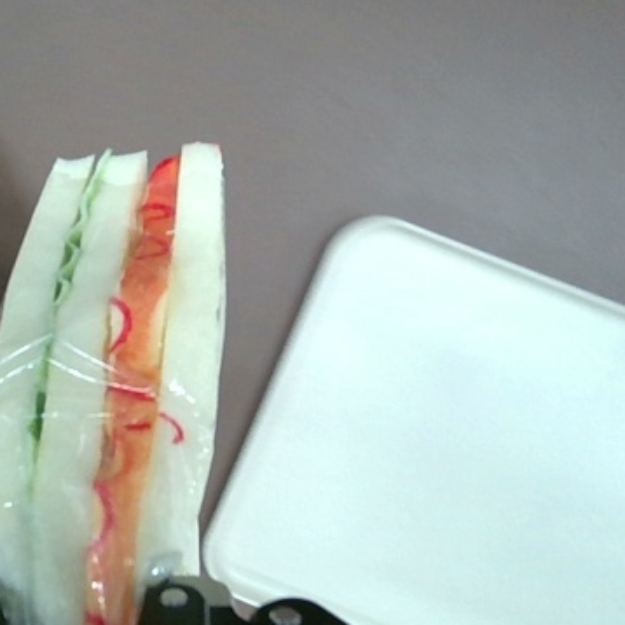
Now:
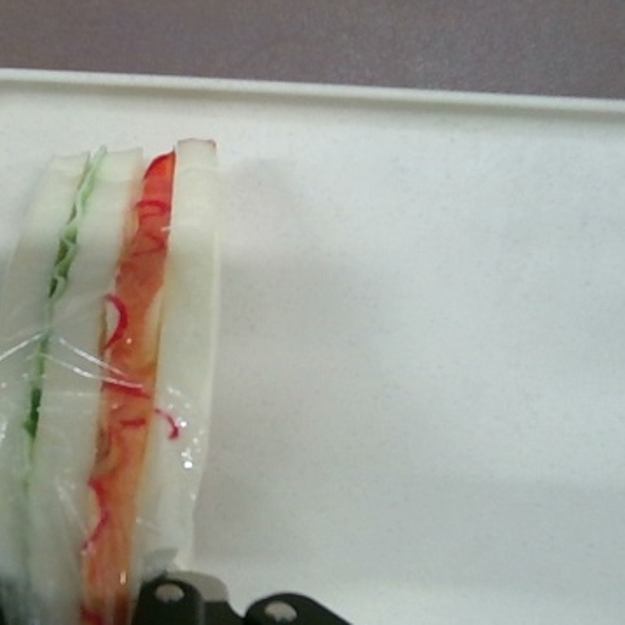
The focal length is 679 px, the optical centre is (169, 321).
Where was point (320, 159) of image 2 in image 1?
[539, 309]
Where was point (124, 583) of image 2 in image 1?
moved
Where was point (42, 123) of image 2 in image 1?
[406, 245]
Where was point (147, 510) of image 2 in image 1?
moved
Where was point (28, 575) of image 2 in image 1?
moved
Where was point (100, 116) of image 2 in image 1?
[437, 252]
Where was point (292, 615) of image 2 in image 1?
on the gripper
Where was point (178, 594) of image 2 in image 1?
on the gripper
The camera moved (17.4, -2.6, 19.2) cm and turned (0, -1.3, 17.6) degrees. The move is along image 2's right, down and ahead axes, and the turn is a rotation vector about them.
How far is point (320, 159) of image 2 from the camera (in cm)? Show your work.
In image 1: (539, 309)
Lens distortion: small
With the camera's turn undone = (539, 309) rotated by (0, 1.3, -17.6) degrees = (538, 194)
Disparity in x = 538 - 320 = 218 px
Pixels from centre = 538 - 169 = 369 px
Depth = (focal length * move right - pixels from centre * move ahead) / disparity = (679 * 17.4 - 369 * 19.2) / 218 = (11814.6 - 7084.8) / 218 = 4729.8 / 218 = 21.7 cm
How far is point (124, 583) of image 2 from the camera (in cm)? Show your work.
In image 1: it moved, so can't triangulate
Estimated depth ≈ 11.9 cm
